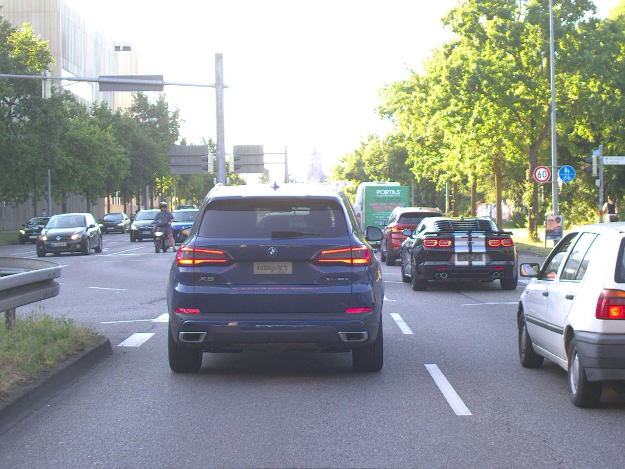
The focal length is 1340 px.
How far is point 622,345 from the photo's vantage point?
9.35 meters

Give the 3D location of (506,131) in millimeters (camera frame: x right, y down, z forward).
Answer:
(8182, -4323, 56396)

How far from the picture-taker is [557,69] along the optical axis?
51977 millimetres

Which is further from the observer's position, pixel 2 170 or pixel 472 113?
pixel 2 170

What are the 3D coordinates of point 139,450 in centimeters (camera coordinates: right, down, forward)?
(-114, 142, 883)

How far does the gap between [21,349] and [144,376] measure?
1.18 metres

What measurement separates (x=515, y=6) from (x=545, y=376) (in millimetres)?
40652

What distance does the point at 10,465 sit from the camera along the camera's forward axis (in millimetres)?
8256

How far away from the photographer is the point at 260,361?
11378mm

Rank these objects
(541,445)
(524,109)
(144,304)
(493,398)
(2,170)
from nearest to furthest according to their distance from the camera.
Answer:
(541,445) → (493,398) → (144,304) → (524,109) → (2,170)

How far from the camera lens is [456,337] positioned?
16.1 meters

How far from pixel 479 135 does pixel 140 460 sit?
173 feet

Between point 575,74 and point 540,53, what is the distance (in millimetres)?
1732

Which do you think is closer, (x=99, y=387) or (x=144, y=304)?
(x=99, y=387)

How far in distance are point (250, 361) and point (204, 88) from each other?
30.3 meters

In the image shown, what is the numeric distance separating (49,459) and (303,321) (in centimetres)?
320

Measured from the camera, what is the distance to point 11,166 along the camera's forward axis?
6973 cm

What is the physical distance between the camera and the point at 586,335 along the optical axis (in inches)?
395

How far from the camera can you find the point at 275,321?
1109cm

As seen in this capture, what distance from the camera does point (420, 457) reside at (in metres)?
8.55

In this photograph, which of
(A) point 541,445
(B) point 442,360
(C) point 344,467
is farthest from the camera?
(B) point 442,360

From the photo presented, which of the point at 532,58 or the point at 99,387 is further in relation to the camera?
the point at 532,58

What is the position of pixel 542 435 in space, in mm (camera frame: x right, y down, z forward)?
(1615, 1401, 9409)
